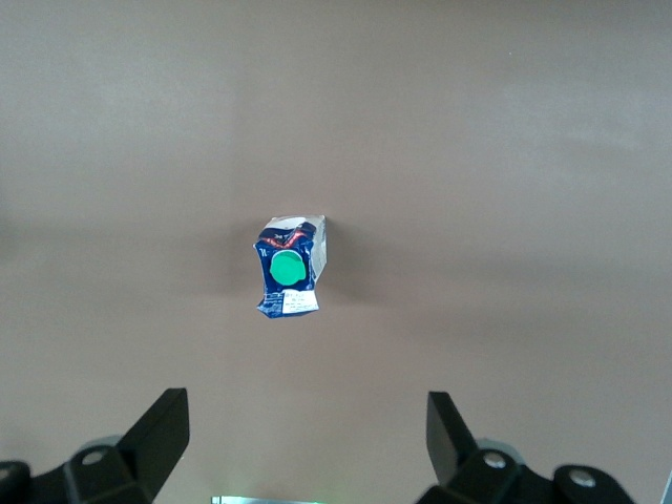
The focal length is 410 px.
Q1. Do you think point (555, 385) or point (163, 125) is closer to the camera?
A1. point (163, 125)

Q2. Give me the range from the camera to point (57, 162). Give it in centimeters. Digits only.
A2. 55.4

Q3. i need the depth for point (85, 118)
Give it in centimeters. Digits only.
A3. 54.0

Q4. Measure the straight-line distance from point (85, 118) to point (163, 125). Give it in centimeters. Digits only.
A4. 10.5

Q5. Tell me the distance from the camera to point (169, 208). Give it in centimeters. Digits only.
A5. 56.9

Q6. Can you tell how far point (502, 418) is from the camera (centimeters)? Digits only.
A6. 64.9

